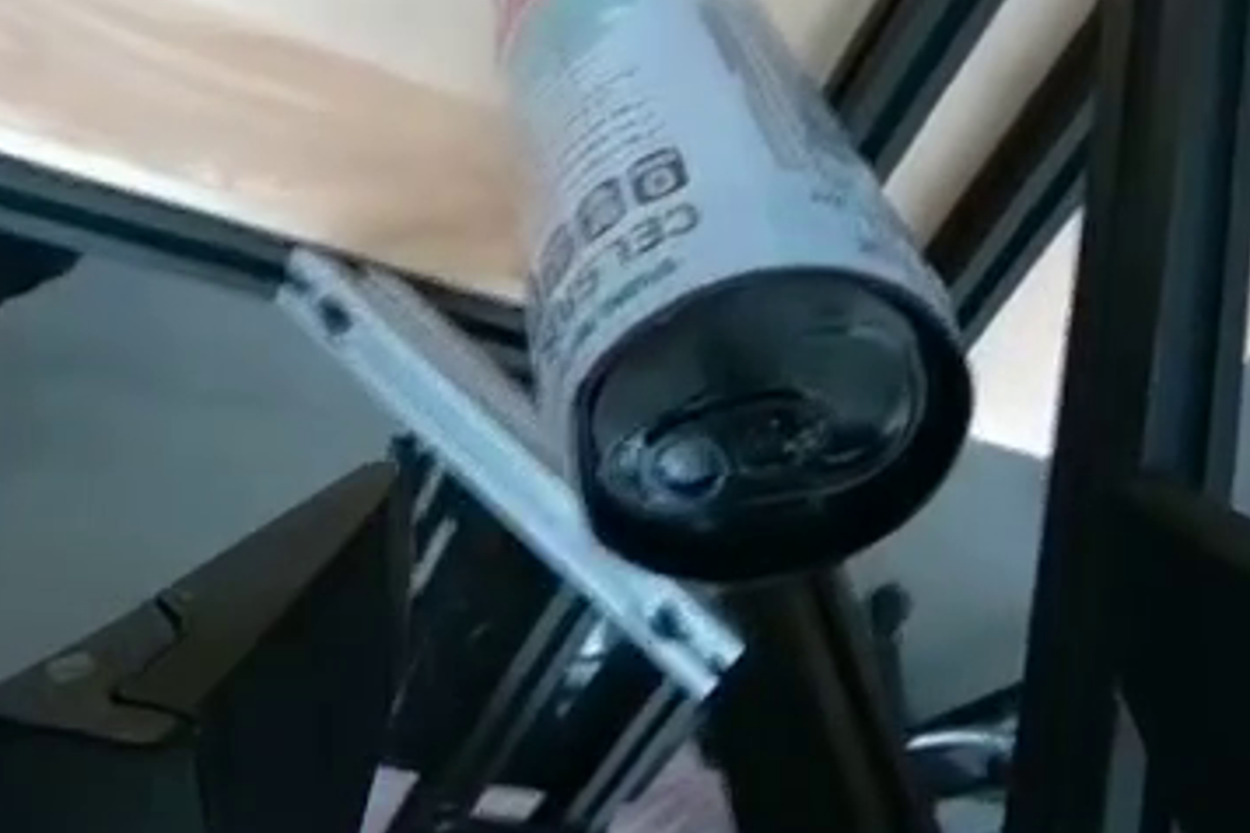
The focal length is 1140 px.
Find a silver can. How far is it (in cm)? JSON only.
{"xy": [702, 257], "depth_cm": 12.8}
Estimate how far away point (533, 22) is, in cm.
20.4
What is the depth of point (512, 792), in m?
0.44
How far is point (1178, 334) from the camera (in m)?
0.16
